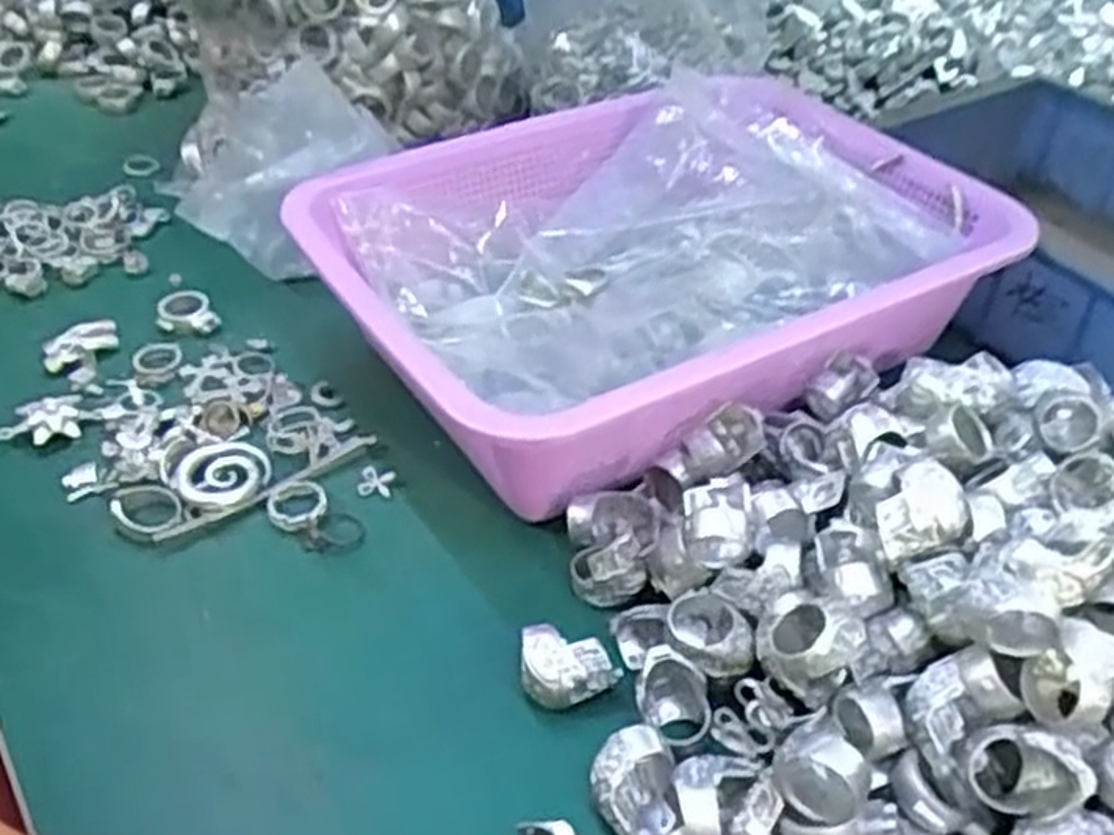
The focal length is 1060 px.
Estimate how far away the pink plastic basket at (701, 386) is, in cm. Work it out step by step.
Endpoints: (452, 442), (1005, 193)
Real span ≈ 29.2 cm
Apparent span = sqrt((1005 - 452)^2 + (442 - 193)^2) = 606 px
Distance = focal length * real span / apparent span = 1060 * 29.2 / 606 = 51.1 cm
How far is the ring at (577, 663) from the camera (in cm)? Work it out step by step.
Endpoints: (519, 669), (621, 670)
Real span ≈ 3.6 cm
Apparent span = sqrt((621 - 519)^2 + (670 - 669)^2) = 102 px
Distance = focal length * real span / apparent span = 1060 * 3.6 / 102 = 37.4 cm
